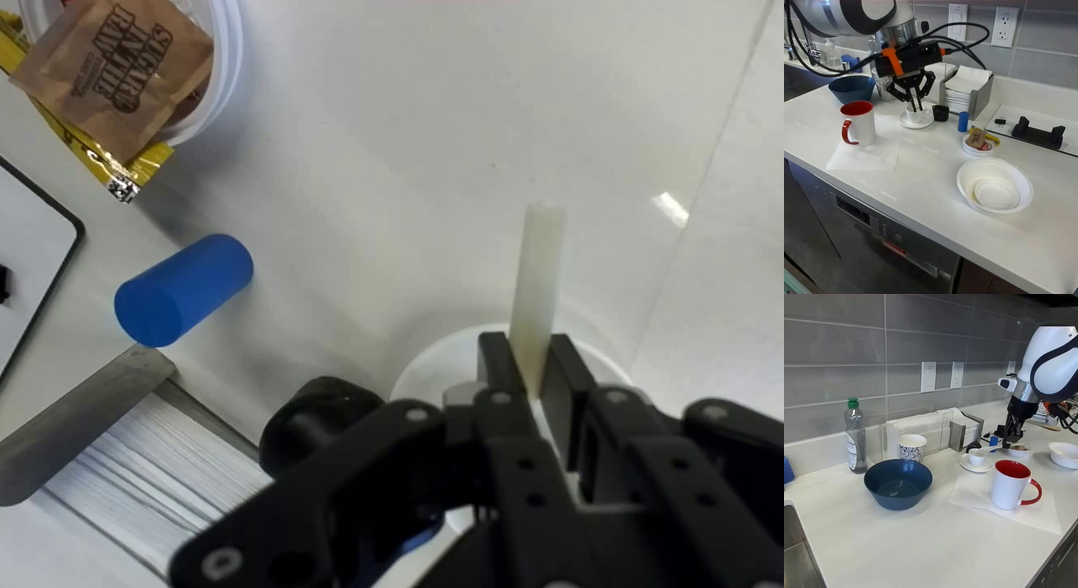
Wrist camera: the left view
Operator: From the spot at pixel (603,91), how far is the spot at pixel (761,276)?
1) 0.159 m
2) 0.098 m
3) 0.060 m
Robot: 2
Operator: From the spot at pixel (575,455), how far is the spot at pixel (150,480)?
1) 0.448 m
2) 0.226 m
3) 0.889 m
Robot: 2
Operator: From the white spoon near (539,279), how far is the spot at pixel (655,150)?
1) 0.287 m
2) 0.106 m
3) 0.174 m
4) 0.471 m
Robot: 2
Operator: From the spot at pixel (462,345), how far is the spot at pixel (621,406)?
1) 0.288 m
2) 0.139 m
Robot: 2
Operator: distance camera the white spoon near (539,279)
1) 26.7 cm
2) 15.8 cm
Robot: 2
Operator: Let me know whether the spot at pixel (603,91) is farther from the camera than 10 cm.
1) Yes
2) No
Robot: 1
